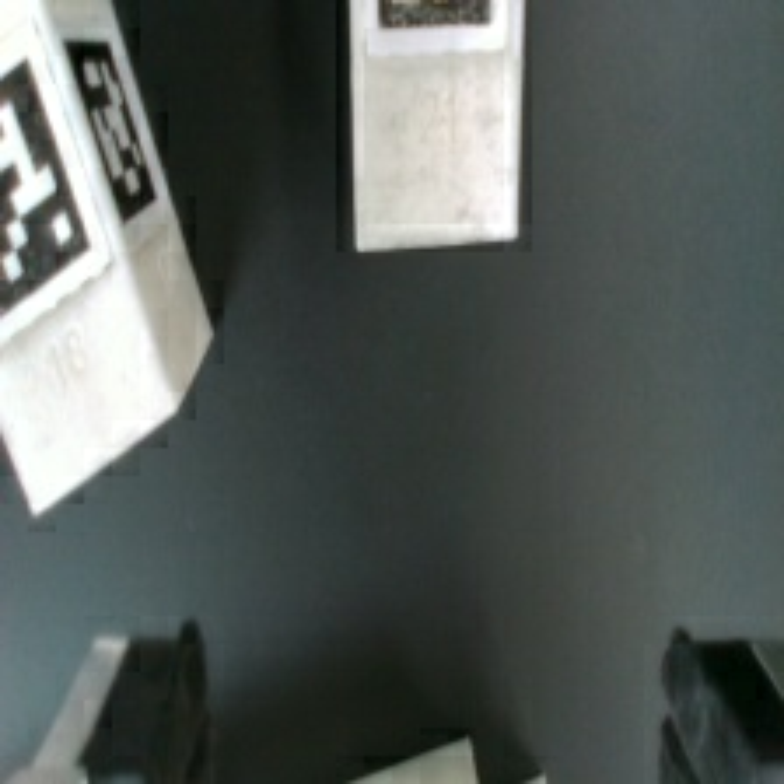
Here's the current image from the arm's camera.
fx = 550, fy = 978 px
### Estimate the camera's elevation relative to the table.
Approx. 13.2 cm.

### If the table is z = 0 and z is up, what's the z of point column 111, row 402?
Approx. 3.2 cm.

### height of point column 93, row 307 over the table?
Approx. 3.1 cm.

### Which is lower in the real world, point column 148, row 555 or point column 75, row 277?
Point column 148, row 555.

